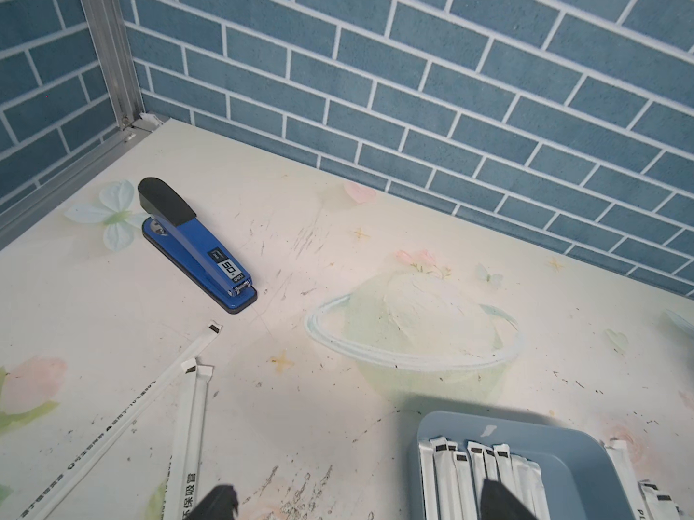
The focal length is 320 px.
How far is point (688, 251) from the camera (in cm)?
54.2
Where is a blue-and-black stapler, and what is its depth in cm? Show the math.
Position in the image: (174, 231)
Opposite edges: (138, 193), (249, 304)
Apparent span = √((249 − 138)² + (304 − 193)²) = 157 px
True span ≈ 15.0 cm
Distance = focal length × true span / apparent span = 320 × 15.0 / 157 = 30.6 cm
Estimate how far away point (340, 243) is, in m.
0.432
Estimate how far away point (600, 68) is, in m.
0.399
